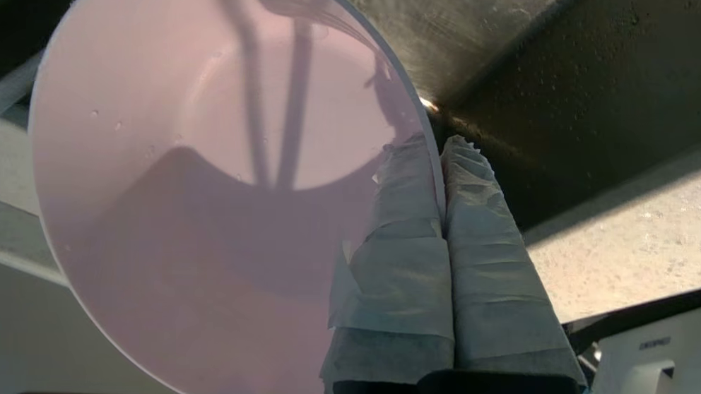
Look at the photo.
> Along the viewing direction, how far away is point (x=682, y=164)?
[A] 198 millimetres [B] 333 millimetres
A
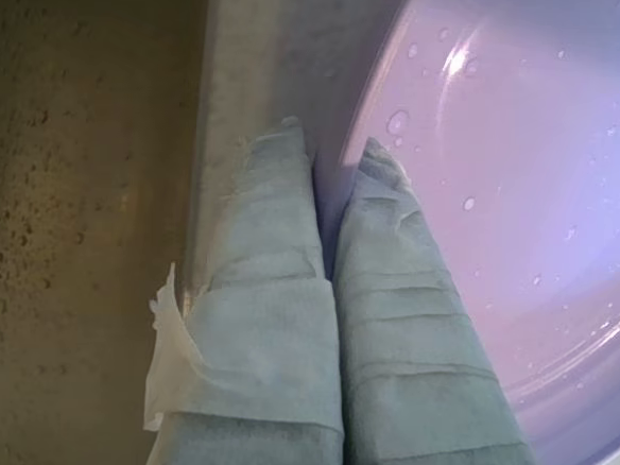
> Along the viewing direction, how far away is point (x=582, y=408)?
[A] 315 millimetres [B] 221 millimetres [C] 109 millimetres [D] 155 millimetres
B
